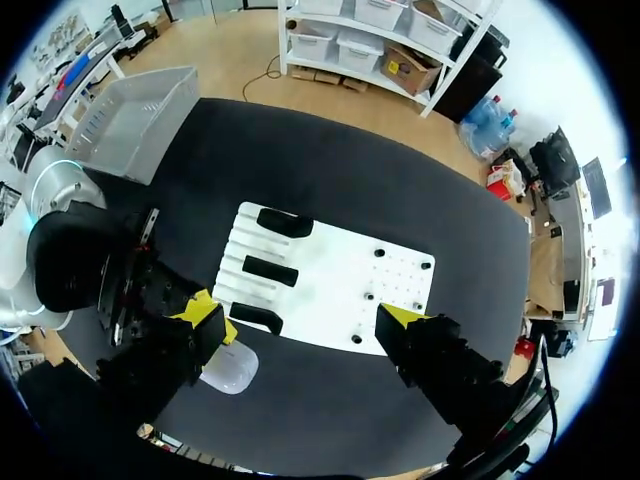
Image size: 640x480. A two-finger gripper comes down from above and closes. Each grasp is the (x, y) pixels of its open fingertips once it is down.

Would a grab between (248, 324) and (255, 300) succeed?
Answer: Yes

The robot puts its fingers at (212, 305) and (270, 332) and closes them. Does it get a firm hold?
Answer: No

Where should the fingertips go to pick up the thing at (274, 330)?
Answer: [[254, 330], [262, 299]]

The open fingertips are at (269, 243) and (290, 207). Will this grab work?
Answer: Yes

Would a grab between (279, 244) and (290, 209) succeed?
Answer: Yes

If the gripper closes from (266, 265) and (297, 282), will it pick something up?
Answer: No

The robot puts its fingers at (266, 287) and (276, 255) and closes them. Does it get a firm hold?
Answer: Yes

